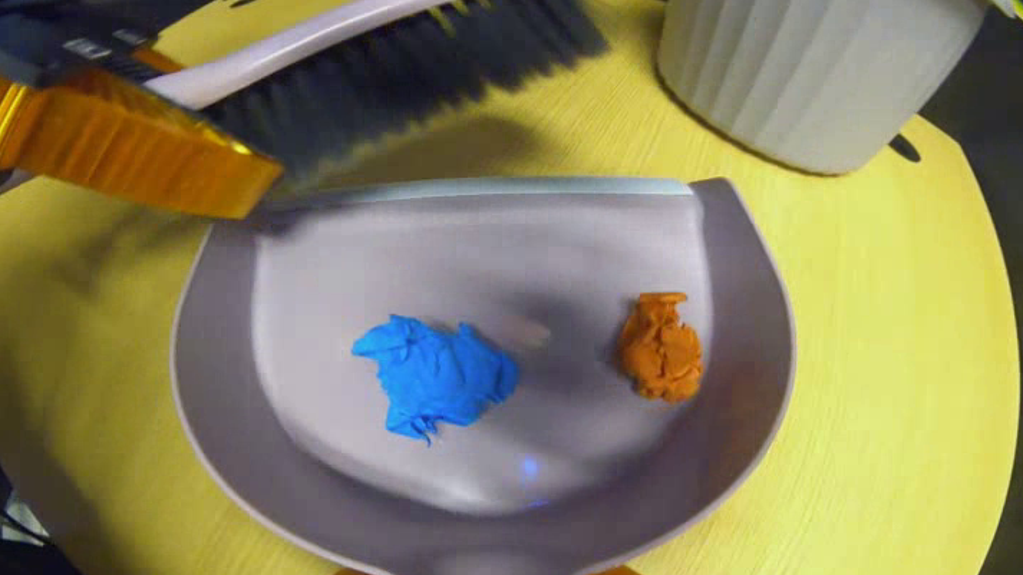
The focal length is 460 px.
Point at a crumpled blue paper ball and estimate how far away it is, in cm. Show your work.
Location: (434, 373)
Endpoints: (383, 392), (490, 343)
Apparent span = sqrt((490 - 383)**2 + (392 - 343)**2) = 118 px
True span ~ 4.4 cm
Depth = focal length * true span / apparent span = 460 * 4.4 / 118 = 17.2 cm
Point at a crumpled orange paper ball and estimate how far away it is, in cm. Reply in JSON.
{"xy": [662, 347], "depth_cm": 15.5}
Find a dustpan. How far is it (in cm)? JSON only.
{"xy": [479, 284], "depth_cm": 17.3}
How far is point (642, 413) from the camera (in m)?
0.16
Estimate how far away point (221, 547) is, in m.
0.15
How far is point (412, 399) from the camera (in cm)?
16.1
